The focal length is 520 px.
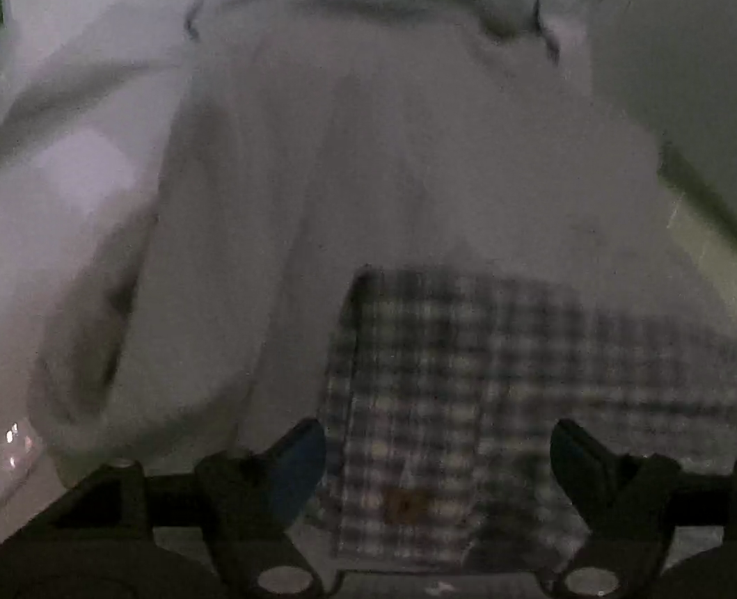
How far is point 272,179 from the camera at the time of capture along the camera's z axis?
7.35 inches

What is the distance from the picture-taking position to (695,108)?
35.1 centimetres

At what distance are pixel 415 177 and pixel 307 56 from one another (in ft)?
0.235

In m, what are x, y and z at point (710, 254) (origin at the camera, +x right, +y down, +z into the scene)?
(0.288, -0.040, 0.369)

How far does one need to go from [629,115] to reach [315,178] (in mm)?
360

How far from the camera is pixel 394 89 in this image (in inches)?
8.42

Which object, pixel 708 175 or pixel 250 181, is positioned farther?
pixel 708 175

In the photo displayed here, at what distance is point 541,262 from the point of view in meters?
0.212

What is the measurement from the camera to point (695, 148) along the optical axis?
371mm

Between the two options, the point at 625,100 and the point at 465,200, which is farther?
the point at 625,100

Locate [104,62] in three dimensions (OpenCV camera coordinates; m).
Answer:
(-0.126, -0.109, 0.200)

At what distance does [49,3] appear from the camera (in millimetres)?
205

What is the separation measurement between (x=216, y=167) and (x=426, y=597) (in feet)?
0.550

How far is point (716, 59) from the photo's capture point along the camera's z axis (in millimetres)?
311

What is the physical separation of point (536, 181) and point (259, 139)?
13.1 cm

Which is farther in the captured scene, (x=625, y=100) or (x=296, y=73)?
(x=625, y=100)

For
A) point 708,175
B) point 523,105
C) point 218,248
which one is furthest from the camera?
point 708,175

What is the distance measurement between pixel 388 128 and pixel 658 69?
311mm

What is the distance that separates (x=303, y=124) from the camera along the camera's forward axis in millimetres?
191

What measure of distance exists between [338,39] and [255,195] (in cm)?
8.8

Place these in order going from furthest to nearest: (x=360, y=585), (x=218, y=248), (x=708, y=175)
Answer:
1. (x=708, y=175)
2. (x=218, y=248)
3. (x=360, y=585)

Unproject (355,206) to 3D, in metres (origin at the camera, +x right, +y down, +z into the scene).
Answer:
(-0.005, -0.035, 0.192)

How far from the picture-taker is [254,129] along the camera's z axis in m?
0.188
